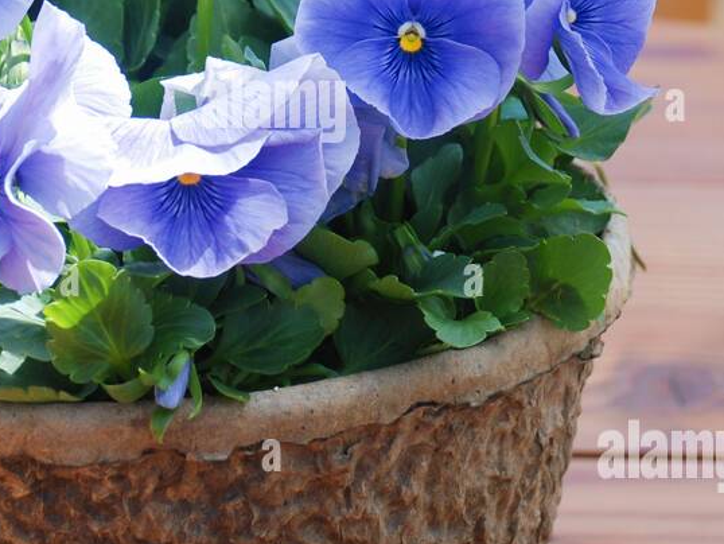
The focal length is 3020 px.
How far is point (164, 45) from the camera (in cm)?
80.2
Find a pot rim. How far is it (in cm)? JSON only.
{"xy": [127, 424], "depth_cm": 69.5}
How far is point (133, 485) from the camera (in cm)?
70.4
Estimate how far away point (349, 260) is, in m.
0.72
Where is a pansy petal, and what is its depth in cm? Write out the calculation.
Location: (197, 220)
Endpoints: (98, 216), (283, 222)
Apparent span = √((283 − 98)² + (222 − 216)²) = 185 px
Real span ≈ 4.2 cm
Distance from the camera = focal length × real span / apparent span = 3020 × 4.2 / 185 = 68.6 cm
